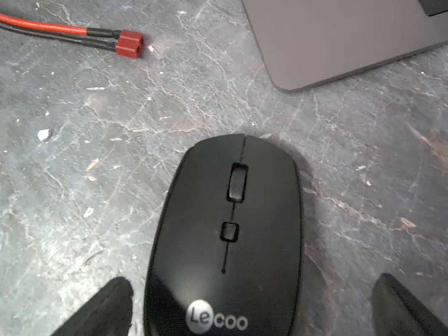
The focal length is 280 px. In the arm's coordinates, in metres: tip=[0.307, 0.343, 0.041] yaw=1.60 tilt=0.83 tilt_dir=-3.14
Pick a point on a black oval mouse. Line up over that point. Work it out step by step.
Black oval mouse: pixel (224, 244)
Going straight down, the gripper lands at: (252, 298)
Gap right in the image: about -0.011 m
Gap up in the image: about 0.016 m
Image right, in the arm's axes = (cos(yaw), sin(yaw)) = (cos(1.60), sin(1.60)) = (-0.029, 1.000)
Image up, in the arm's axes = (-sin(yaw), cos(yaw)) = (-1.000, -0.029)
Move = gap right * image right + gap up * image up = -0.011 * (-0.029, 1.000) + 0.016 * (-1.000, -0.029) = (-0.016, -0.011) m
Target = tip + move = (0.307, 0.343) + (-0.016, -0.011) = (0.291, 0.332) m
Length of the move = sqrt((-0.016)^2 + (-0.011)^2) = 0.019 m
Lined up to begin with (within 0.02 m)? 0.019 < 0.02, so yes
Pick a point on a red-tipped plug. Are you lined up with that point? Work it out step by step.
Red-tipped plug: pixel (129, 44)
Going straight down, the gripper lands at: (252, 298)
Gap right in the image: about -0.067 m
Gap up in the image: about 0.112 m
Image right, in the arm's axes = (cos(yaw), sin(yaw)) = (cos(1.60), sin(1.60)) = (-0.029, 1.000)
Image up, in the arm's axes = (-sin(yaw), cos(yaw)) = (-1.000, -0.029)
Move = gap right * image right + gap up * image up = -0.067 * (-0.029, 1.000) + 0.112 * (-1.000, -0.029) = (-0.110, -0.070) m
Target = tip + move = (0.307, 0.343) + (-0.110, -0.070) = (0.197, 0.273) m
Length of the move = sqrt((-0.110)^2 + (-0.070)^2) = 0.130 m
Lined up (within 0.02 m)? 0.130 >= 0.02, so no
